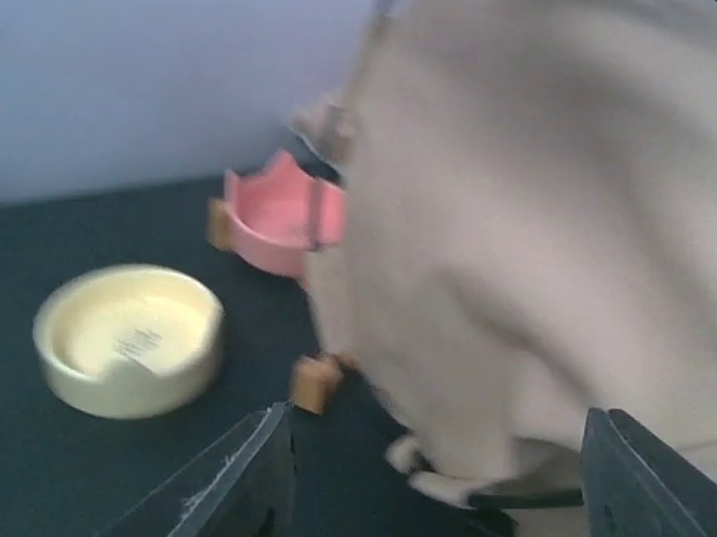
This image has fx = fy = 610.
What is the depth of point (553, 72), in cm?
26.6
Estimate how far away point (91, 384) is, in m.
0.42
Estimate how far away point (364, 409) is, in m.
0.48
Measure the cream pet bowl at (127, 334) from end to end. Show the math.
Actual size: about 12.6 cm
Opposite edges: (35, 342), (217, 342)
Size in pixels = 217 - 35 = 182 px
